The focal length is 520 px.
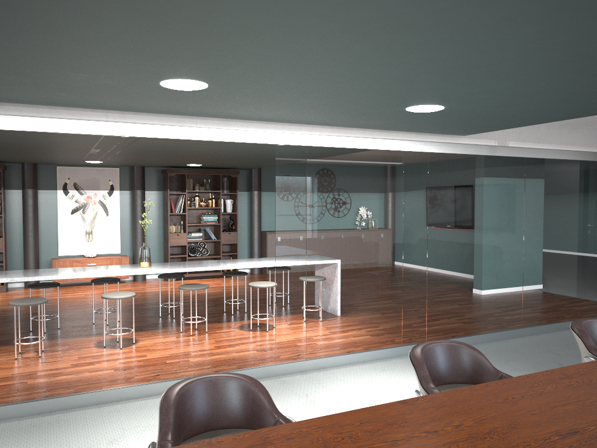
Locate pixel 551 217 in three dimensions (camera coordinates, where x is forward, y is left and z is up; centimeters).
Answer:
(557, -273, 7)

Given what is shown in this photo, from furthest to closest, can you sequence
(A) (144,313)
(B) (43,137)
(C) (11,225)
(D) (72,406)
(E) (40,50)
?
(C) (11,225) > (A) (144,313) > (B) (43,137) > (D) (72,406) > (E) (40,50)

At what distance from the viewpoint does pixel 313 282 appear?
14.2 feet

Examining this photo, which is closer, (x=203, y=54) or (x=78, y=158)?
(x=203, y=54)

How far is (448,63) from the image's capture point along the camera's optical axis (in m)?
2.28

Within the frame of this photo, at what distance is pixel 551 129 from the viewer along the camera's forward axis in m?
5.38

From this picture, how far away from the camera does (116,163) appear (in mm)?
8341

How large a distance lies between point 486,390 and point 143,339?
410 cm

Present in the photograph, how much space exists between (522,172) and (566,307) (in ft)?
5.37

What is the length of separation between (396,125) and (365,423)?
2.92m

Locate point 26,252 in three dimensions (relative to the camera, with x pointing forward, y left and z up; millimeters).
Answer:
(8390, 4414, -468)

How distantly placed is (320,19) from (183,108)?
1.88 m

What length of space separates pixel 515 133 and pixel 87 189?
693 centimetres

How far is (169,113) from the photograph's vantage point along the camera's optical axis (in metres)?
3.60

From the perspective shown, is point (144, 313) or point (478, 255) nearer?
point (478, 255)

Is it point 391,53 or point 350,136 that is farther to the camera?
point 350,136

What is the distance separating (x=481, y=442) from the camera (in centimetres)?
154

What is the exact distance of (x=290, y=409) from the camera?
3535 mm

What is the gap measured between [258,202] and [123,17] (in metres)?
8.38

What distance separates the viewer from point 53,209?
28.7ft

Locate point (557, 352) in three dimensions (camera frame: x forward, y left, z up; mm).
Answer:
(4892, -2446, -1211)

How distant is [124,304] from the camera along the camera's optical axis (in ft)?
23.4

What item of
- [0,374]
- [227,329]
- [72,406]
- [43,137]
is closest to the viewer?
[72,406]
